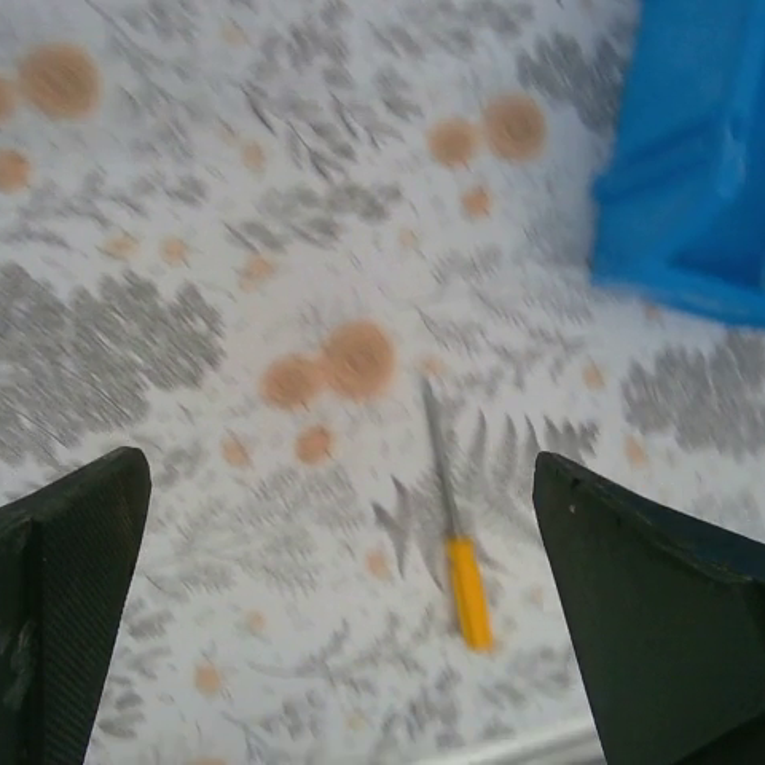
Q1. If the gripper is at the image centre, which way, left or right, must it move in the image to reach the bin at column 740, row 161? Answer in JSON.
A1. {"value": "right"}

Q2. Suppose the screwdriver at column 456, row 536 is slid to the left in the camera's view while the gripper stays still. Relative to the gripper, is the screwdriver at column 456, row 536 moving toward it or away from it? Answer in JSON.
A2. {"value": "toward it"}

